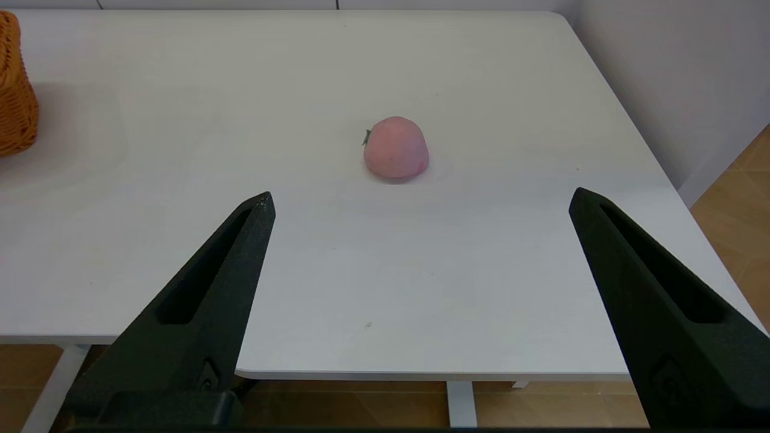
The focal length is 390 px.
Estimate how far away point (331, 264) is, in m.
0.346
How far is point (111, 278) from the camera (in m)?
0.338
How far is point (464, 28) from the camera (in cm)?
63.3
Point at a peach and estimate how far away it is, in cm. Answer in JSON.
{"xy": [396, 147], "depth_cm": 38.8}
